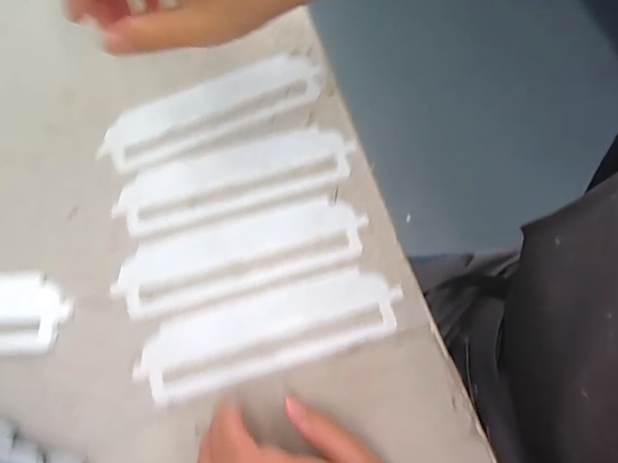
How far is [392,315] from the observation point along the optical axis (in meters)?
0.305

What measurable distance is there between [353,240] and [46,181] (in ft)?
0.822

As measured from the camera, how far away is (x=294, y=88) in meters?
0.351

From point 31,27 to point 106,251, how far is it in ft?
0.733

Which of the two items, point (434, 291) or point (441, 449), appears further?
point (434, 291)

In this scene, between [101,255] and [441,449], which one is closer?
[441,449]

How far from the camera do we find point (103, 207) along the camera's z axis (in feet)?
1.083

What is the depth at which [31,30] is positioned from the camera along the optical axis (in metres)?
0.366

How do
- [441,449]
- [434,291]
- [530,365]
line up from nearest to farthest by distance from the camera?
[441,449] < [530,365] < [434,291]

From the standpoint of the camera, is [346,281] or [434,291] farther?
[434,291]

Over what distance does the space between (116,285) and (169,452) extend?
124 millimetres

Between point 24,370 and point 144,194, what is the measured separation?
0.150 meters

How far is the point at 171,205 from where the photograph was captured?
327 mm

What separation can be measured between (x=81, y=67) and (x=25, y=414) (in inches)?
10.57

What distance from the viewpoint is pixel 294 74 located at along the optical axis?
0.359 meters

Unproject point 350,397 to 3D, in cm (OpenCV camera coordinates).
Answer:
(2.8, 11.5, 29.3)

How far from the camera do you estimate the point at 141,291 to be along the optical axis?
30.8 cm

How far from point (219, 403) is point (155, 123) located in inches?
8.82

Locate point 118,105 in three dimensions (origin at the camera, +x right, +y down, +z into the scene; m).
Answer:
(-0.158, -0.105, 0.346)

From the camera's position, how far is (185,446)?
0.951ft

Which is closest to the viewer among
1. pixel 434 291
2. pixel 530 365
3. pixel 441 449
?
pixel 441 449

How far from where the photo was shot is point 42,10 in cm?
36.2

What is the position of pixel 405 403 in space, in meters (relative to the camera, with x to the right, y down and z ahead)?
(0.066, 0.117, 0.290)
